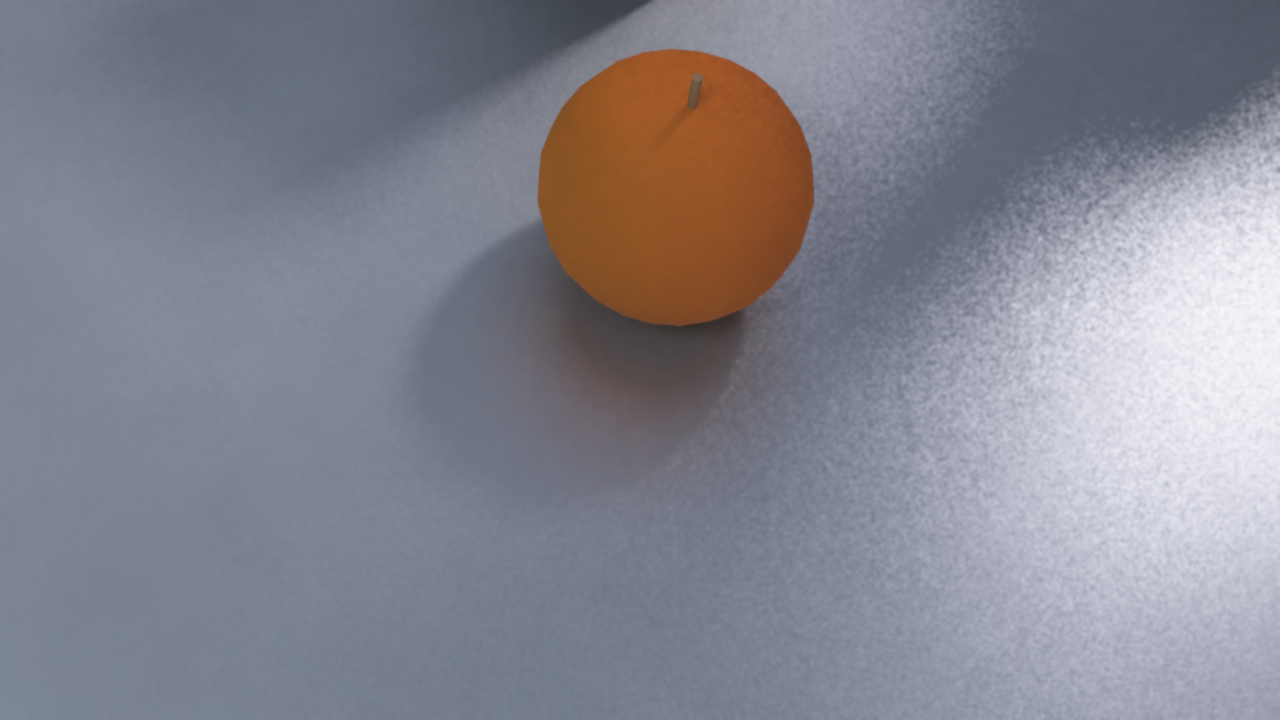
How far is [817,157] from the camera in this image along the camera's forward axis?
1.772ft

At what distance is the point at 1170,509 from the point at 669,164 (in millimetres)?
156

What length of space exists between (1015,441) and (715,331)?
0.082 m

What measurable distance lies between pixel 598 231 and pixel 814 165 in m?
0.099

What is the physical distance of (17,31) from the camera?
0.534 m

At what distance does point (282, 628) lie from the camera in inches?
17.63

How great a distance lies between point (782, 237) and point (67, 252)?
0.182 metres

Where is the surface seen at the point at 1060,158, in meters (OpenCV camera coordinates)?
(0.119, -0.057, 0.549)

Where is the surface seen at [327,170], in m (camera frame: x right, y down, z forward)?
(-0.083, -0.051, 0.520)

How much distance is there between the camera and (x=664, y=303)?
1.545 ft

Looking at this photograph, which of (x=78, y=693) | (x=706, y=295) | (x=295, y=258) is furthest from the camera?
(x=295, y=258)

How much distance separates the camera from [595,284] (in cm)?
47.5

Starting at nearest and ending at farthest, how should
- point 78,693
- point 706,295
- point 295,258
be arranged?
point 78,693 < point 706,295 < point 295,258

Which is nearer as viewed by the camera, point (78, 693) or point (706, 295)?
point (78, 693)

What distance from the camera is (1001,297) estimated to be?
20.50 inches

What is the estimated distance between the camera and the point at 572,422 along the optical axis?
1.593 ft

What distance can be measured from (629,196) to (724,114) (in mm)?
31

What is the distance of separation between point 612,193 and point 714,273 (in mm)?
31

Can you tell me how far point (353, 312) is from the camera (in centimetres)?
49.6

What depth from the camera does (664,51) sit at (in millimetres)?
481

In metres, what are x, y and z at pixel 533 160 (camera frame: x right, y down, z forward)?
(-0.029, -0.054, 0.529)

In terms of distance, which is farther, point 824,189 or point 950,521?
point 824,189
